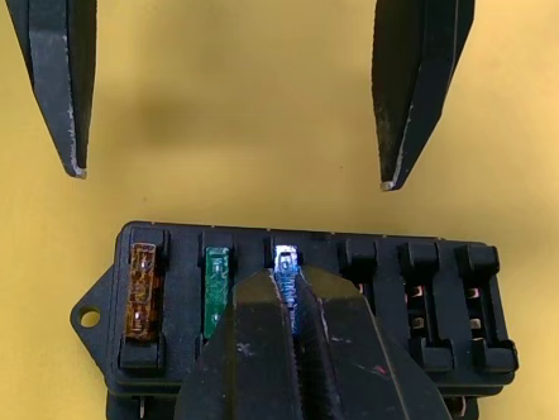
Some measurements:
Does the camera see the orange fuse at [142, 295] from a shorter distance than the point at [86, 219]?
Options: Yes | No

Yes

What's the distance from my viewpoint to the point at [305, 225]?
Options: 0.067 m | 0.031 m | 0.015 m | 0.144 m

0.144 m

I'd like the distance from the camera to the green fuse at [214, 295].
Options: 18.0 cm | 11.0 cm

11.0 cm

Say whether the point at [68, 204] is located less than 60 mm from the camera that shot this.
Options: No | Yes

No

